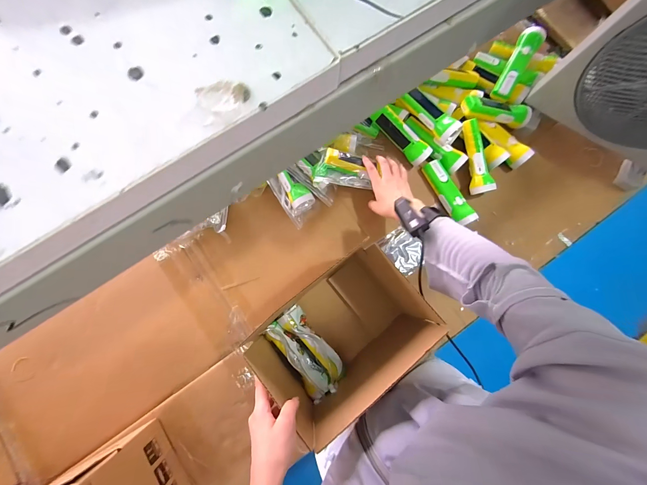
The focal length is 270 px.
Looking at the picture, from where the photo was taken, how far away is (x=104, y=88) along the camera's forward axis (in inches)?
4.38

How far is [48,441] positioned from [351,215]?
788 millimetres

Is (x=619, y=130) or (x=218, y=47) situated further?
(x=619, y=130)

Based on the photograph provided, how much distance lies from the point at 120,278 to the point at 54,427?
1.068 feet

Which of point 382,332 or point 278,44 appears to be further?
point 382,332

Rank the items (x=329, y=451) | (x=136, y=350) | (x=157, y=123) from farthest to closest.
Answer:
1. (x=136, y=350)
2. (x=329, y=451)
3. (x=157, y=123)

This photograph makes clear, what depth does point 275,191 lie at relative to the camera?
1.966 ft

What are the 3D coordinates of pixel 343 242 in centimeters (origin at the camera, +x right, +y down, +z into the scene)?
(4.7, 0.0, 63.1)

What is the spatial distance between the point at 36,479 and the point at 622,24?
1.35 metres

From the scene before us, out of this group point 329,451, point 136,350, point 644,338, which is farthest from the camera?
point 644,338

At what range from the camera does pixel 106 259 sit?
0.439 feet

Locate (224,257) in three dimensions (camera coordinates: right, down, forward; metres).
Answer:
(-0.213, 0.032, 0.588)

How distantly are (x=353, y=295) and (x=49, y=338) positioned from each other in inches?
24.41

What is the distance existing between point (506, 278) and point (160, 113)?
0.36 meters

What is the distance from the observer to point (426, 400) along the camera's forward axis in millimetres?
411

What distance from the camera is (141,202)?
4.56 inches

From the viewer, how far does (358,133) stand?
652mm

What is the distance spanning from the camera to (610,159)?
66.8 cm

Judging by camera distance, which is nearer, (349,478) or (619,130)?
(349,478)

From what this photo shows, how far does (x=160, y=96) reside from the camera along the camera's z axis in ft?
0.36

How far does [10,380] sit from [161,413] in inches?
12.22

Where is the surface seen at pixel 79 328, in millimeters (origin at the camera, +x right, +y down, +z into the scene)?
(-498, 177, 554)

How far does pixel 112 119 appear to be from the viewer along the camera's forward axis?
109 millimetres
